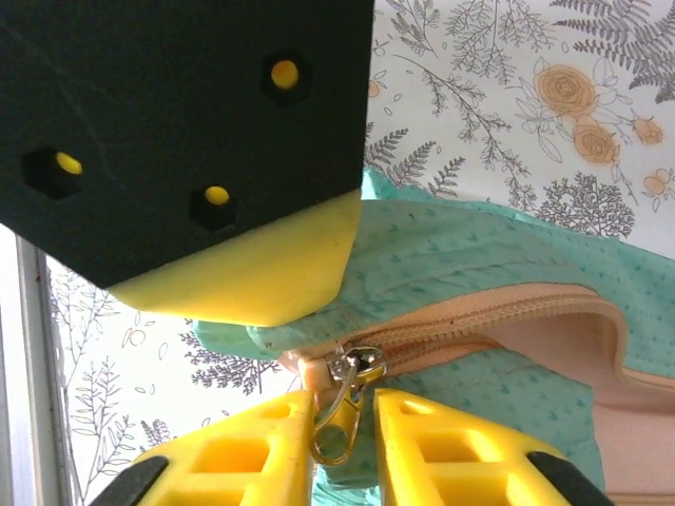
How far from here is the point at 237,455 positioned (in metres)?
0.072

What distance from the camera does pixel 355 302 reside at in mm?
83

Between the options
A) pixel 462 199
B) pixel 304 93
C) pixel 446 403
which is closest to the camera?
pixel 304 93

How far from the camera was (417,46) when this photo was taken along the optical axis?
26.7 centimetres

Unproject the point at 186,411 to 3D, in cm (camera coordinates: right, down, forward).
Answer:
(-7.2, 7.4, 19.0)

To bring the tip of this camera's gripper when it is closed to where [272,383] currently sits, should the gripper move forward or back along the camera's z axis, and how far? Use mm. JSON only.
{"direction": "forward", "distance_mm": 103}

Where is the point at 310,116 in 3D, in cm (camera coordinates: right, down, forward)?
(-0.3, -1.5, 4.6)

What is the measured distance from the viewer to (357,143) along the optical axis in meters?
0.048

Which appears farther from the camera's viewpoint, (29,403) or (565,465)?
(29,403)

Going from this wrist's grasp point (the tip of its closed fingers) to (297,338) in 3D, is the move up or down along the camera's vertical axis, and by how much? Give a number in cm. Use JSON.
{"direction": "up", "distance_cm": 1.8}

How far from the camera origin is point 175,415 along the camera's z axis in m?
0.189

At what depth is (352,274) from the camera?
84 mm

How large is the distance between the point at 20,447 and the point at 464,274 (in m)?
0.208

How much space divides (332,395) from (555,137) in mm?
237

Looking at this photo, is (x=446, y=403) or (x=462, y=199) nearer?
(x=446, y=403)

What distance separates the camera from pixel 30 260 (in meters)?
0.206

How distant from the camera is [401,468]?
2.40 inches

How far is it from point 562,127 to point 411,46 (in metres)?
0.108

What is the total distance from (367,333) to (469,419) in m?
0.025

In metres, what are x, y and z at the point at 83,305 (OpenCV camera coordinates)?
(-0.126, 0.026, 0.201)

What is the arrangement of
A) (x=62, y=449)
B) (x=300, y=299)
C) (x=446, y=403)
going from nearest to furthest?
(x=300, y=299), (x=446, y=403), (x=62, y=449)

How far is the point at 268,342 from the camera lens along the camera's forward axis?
0.268ft

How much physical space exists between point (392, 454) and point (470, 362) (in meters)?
0.043

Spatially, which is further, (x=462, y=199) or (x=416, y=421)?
(x=462, y=199)

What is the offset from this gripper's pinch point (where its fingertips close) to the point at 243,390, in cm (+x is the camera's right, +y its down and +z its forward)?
(-4.7, 3.0, 10.1)

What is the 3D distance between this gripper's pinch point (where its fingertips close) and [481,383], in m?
0.034
